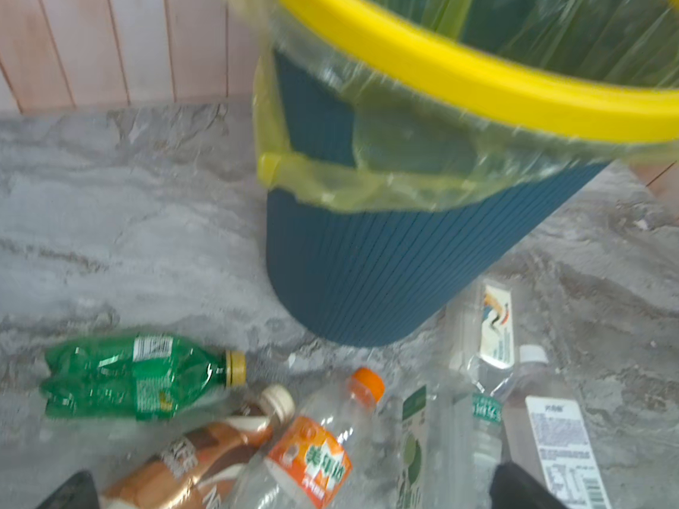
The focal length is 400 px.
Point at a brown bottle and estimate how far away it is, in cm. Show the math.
Position in the image: (180, 481)
Edge pixels: (167, 445), (219, 501)
Size in pixels = √((219 - 167)² + (501 - 445)²) = 76 px
Real size ≈ 5.2 cm
Depth = focal length · real size / size in pixels = 400 · 5.2 / 76 = 27.4 cm
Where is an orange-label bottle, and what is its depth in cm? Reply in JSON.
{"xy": [306, 462], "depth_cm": 29.1}
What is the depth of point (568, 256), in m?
0.519
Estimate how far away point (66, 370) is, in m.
0.310
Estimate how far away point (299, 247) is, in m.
0.315
